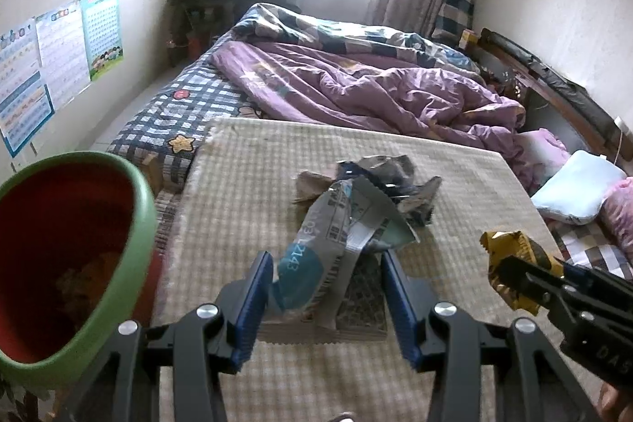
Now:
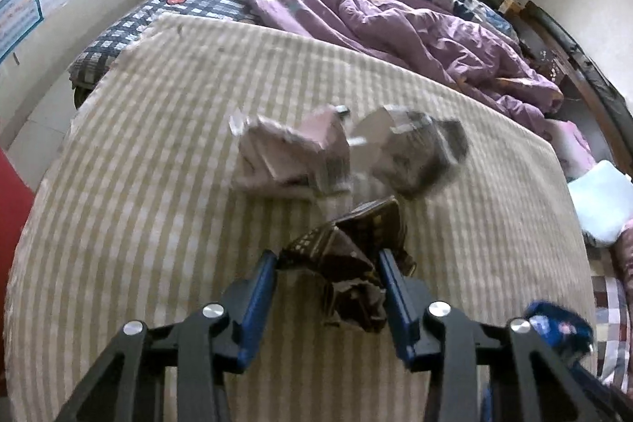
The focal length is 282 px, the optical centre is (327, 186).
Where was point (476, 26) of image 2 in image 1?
[437, 71]
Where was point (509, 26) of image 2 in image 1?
[468, 60]
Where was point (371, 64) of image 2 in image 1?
[354, 133]
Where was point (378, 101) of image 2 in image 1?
[362, 155]
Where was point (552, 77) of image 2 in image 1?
[517, 94]
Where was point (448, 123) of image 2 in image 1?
[401, 157]
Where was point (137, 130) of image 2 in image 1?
[236, 186]
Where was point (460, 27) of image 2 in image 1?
[424, 76]
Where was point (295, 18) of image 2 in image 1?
[286, 100]
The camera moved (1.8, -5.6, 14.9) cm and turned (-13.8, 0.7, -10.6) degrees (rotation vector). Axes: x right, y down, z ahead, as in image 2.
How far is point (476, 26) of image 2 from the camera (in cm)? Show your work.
Same point in image 1: (437, 71)
Lens distortion: too large to triangulate
Estimated depth ≈ 94.6 cm
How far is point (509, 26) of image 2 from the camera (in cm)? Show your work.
Same point in image 1: (468, 60)
Lens distortion: too large to triangulate
Estimated depth ≈ 114.3 cm
